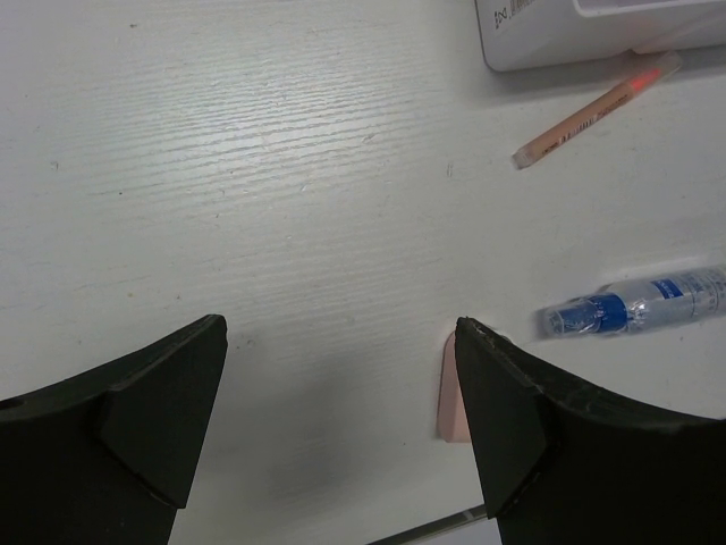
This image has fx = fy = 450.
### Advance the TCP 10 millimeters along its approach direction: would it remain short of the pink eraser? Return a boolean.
True

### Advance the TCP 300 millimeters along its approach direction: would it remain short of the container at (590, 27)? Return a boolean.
False

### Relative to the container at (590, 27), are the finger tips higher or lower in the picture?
Lower

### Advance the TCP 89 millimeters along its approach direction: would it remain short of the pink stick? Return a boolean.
True

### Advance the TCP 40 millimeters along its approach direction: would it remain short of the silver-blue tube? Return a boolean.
True

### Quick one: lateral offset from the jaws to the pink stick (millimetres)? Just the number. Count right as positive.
146

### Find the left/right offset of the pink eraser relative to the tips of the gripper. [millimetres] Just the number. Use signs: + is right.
59

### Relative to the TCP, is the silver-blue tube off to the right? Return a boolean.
True

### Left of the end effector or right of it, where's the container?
right

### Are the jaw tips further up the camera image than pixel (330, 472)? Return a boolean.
True

